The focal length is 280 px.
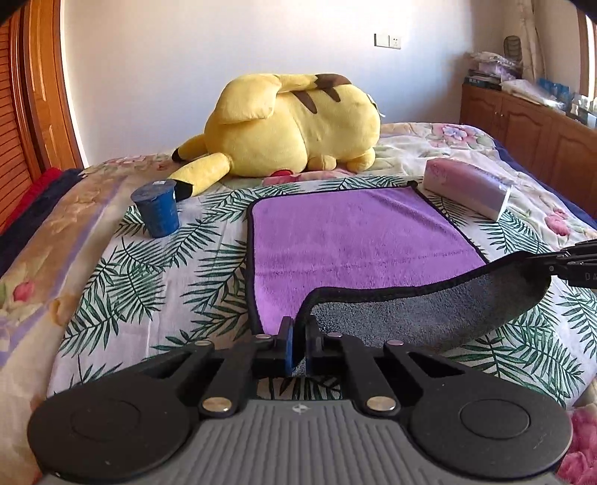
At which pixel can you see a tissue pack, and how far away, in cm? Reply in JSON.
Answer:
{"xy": [470, 184], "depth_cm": 38.4}

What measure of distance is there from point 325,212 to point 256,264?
0.14 meters

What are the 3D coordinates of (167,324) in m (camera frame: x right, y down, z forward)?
(-0.128, 0.062, 0.238)

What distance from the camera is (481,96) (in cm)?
123.3

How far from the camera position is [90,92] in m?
1.05

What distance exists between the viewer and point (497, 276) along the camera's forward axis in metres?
0.19

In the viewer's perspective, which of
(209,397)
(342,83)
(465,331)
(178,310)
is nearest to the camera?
(209,397)

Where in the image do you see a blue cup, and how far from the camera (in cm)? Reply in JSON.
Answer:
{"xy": [159, 210], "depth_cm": 33.4}

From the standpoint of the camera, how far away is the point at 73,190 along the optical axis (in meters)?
0.49

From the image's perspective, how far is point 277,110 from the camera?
0.49 m

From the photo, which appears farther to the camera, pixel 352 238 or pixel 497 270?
pixel 352 238

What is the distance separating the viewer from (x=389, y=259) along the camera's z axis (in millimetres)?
298

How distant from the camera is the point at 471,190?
0.39 metres

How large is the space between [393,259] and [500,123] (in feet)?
5.14

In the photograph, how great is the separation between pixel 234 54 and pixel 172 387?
5.254 feet

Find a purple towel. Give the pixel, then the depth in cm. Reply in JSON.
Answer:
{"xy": [351, 238], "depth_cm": 33.1}

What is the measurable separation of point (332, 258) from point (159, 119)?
1527mm

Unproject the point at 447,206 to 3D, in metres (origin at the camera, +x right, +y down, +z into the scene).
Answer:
(0.242, -0.087, 0.410)

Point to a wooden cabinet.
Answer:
(537,127)

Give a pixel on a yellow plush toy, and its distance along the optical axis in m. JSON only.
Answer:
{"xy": [295, 127], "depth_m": 0.517}

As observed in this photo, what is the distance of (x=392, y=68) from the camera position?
4.267 feet

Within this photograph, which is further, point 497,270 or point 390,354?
point 497,270
